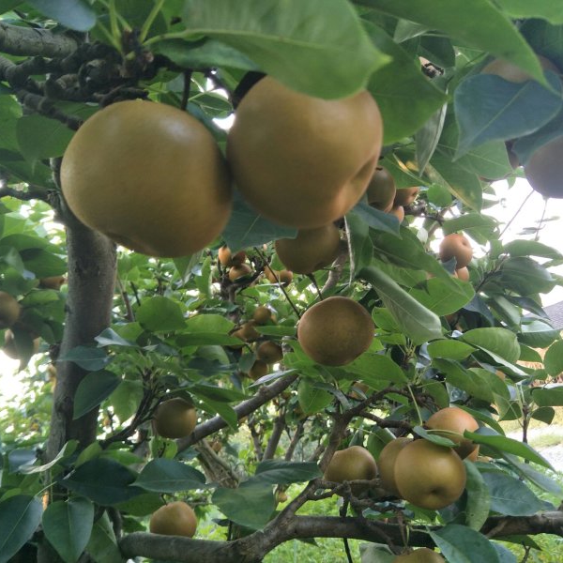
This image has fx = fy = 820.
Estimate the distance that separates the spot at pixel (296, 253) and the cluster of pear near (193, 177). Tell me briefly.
Approximately 307 millimeters.

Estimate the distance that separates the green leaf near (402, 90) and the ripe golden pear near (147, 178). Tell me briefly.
Approximately 180 millimeters.

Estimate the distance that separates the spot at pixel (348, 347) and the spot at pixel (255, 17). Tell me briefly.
Approximately 474 millimeters.

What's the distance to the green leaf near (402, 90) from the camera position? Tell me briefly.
Looks like 555 millimeters.

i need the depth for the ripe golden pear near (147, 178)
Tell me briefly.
The depth is 512 millimeters.

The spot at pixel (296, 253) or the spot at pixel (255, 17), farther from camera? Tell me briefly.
The spot at pixel (296, 253), by depth.

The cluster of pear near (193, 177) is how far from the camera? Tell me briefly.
About 520 millimeters from the camera.

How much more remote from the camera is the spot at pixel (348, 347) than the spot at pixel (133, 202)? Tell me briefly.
Approximately 361 millimeters.

